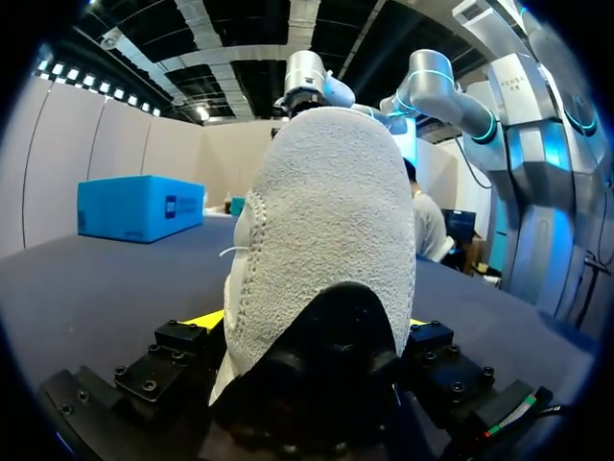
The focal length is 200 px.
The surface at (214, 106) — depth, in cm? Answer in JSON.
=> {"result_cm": 482}
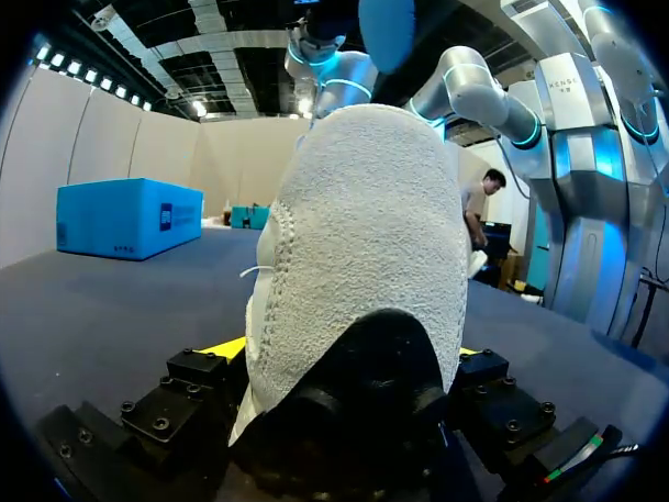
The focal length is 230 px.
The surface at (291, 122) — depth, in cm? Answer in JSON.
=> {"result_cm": 217}
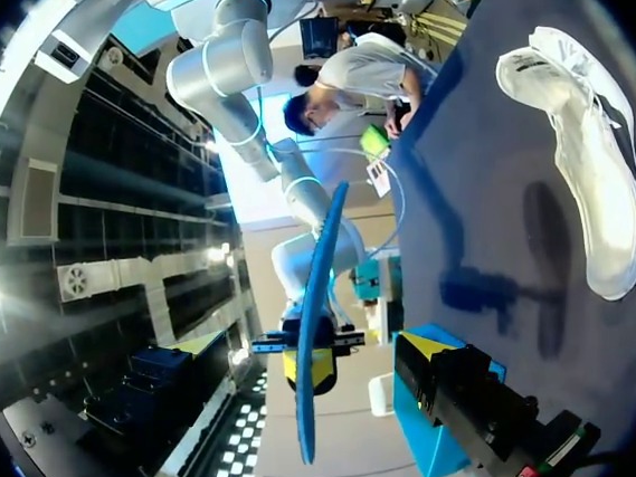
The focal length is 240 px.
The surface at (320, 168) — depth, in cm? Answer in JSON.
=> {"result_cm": 214}
